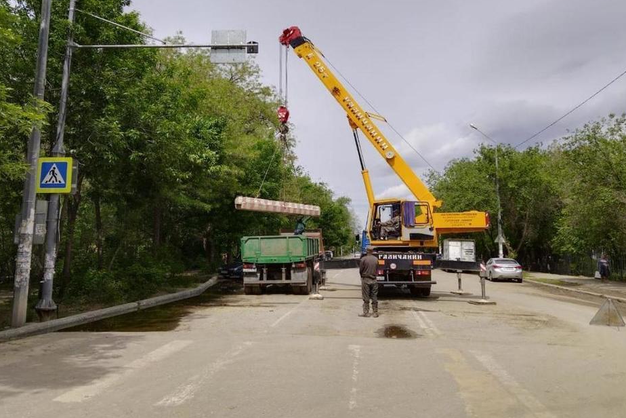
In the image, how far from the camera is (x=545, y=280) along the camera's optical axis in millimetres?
30972

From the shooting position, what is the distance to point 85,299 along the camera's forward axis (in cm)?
1494

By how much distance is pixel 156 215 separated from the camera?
23.8m

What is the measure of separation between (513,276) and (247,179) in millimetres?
16477

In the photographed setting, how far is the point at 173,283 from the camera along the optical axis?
72.9ft

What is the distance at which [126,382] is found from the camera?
21.2 ft

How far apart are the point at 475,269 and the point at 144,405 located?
1574 centimetres

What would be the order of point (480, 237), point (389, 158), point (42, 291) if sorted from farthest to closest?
point (480, 237) → point (389, 158) → point (42, 291)

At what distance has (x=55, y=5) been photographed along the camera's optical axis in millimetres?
13646

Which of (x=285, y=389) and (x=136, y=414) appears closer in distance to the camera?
(x=136, y=414)

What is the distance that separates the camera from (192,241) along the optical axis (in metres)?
36.9

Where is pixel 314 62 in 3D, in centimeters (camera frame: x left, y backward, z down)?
(-6, -2012, -587)

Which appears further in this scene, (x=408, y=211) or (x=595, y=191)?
(x=595, y=191)

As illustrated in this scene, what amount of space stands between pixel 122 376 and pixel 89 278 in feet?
31.9

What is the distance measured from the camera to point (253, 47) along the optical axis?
11210 millimetres

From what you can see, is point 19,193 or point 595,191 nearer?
point 19,193

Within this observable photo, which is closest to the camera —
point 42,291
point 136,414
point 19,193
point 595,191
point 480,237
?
point 136,414

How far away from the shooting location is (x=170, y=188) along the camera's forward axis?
17855 millimetres

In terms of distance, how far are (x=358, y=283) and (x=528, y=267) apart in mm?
31780

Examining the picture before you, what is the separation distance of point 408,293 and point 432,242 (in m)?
3.25

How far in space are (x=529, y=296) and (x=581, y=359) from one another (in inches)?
495

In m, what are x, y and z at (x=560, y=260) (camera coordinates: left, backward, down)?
(-21.95, -45.30, 4.52)

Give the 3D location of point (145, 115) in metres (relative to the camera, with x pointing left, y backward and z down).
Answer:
(4.86, -14.43, -2.72)
